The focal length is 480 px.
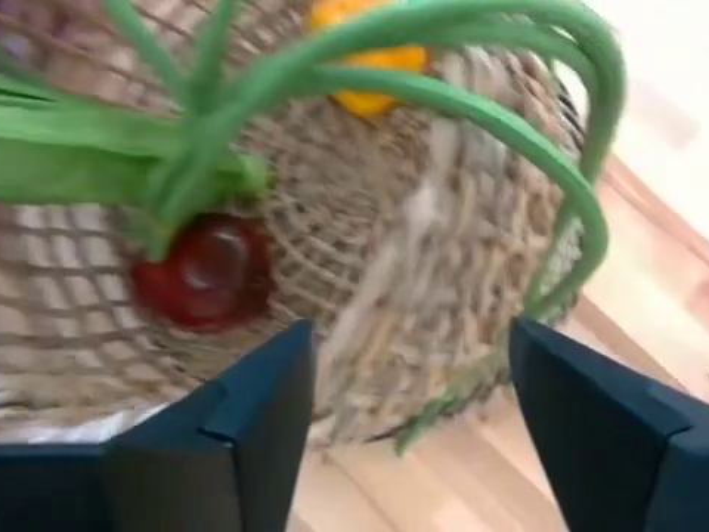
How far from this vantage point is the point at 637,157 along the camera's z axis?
1.254 feet

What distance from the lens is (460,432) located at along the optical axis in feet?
1.168

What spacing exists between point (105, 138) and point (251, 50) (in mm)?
169

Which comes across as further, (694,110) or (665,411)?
(694,110)

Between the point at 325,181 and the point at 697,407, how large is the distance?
32.0 cm

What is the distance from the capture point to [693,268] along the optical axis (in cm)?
36.1

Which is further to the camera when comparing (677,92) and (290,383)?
(677,92)

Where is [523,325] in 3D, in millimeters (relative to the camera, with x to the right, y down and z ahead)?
(35, 13, 99)

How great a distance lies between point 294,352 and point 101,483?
5.2 centimetres

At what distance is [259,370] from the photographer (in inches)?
3.15

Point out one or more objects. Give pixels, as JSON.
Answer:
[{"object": "basket wall", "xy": [405, 348]}]

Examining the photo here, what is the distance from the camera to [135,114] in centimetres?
25.8

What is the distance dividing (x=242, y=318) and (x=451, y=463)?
18.5cm

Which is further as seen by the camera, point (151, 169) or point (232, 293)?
point (232, 293)

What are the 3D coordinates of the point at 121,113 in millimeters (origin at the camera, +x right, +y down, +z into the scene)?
(-119, -79, 253)

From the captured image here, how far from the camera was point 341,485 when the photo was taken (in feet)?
1.167

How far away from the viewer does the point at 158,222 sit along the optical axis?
28.8 cm

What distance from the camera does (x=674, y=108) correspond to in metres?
0.388
